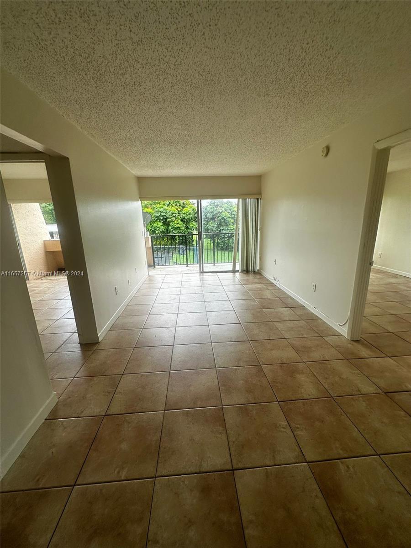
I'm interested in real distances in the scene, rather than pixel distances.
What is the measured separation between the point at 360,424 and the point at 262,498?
79 centimetres

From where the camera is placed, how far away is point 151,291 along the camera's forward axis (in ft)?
12.7

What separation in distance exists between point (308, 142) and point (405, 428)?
9.43 ft

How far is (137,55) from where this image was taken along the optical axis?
111cm

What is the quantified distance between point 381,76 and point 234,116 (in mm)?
1027

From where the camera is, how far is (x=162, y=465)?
1.09 meters

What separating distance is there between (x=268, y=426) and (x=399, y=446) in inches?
28.3

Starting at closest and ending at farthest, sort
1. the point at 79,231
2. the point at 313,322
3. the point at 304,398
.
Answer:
1. the point at 304,398
2. the point at 79,231
3. the point at 313,322

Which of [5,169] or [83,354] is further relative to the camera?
[5,169]

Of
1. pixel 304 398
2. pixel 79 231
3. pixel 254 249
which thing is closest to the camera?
pixel 304 398

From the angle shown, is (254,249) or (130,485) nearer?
(130,485)

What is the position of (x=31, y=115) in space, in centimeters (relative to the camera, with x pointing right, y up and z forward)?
(-118, 108, 136)

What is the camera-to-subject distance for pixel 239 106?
165 cm

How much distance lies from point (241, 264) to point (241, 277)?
0.55 m

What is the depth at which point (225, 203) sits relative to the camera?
589 centimetres

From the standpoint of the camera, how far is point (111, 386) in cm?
162

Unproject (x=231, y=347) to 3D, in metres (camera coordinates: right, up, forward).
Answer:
(0.27, -0.76, 2.07)

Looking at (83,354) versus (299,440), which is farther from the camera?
(83,354)

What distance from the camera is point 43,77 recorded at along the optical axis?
1240mm

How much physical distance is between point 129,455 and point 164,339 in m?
1.17

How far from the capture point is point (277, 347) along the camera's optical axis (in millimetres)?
2061

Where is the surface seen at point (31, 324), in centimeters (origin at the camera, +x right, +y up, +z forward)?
(-115, -33, 132)

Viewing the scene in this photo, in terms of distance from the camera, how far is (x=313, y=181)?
8.61 feet
